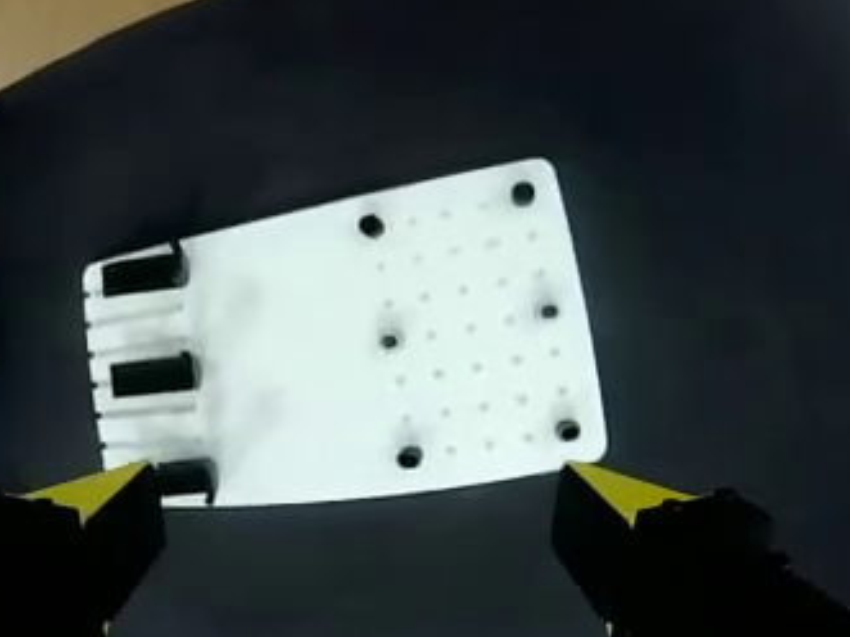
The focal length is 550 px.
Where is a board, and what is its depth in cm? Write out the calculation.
Location: (288, 335)
Edge pixels: (312, 210), (366, 497)
Size in pixels = √((366 − 312)² + (497 − 210)²) = 292 px
Real size ≈ 15.9 cm
Depth = focal length × real size ÷ size in pixels = 550 × 15.9 ÷ 292 = 29.9 cm
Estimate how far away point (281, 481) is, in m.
0.283
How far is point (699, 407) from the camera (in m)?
0.245
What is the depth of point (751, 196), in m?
0.251
